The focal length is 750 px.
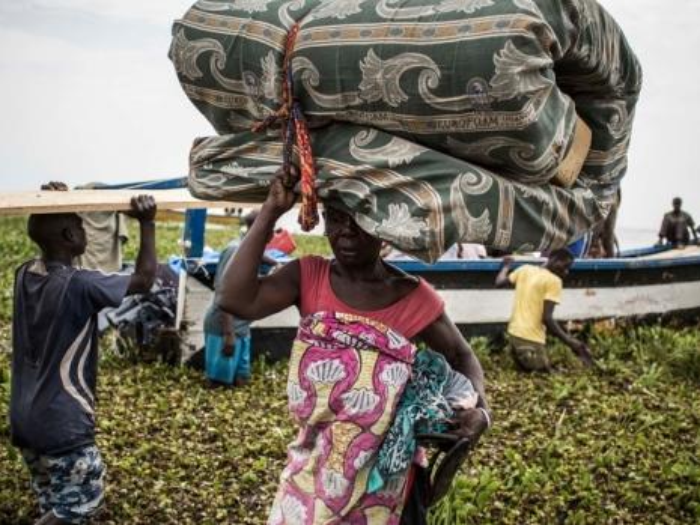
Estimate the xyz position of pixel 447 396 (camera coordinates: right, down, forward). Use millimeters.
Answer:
(319, 437, 2438)

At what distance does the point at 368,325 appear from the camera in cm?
228

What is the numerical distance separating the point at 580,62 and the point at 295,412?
52.0 inches

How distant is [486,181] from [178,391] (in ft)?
15.4

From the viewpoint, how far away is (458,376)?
250 centimetres

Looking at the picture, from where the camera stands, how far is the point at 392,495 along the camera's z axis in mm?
2351

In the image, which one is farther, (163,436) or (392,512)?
(163,436)

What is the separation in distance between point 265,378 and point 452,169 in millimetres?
5013

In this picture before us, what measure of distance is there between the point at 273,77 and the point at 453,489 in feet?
10.0

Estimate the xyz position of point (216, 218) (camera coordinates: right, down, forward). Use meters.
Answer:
(-3.14, -1.02, 17.56)

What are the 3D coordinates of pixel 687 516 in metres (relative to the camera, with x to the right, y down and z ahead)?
(2.00, 1.51, 4.44)

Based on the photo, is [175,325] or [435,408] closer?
[435,408]

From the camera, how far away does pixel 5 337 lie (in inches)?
286

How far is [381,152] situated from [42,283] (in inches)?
75.9

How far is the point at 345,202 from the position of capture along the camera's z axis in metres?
2.06

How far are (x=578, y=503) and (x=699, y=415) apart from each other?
7.07 ft

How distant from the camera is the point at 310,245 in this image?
16425mm

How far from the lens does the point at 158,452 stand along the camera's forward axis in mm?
4990

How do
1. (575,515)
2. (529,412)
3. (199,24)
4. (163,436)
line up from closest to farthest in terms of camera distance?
(199,24), (575,515), (163,436), (529,412)

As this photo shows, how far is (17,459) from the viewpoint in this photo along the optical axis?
179 inches

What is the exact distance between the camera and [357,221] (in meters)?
2.06

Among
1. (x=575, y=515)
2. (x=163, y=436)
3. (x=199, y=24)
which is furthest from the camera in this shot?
(x=163, y=436)

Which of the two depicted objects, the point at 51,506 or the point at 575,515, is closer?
the point at 51,506
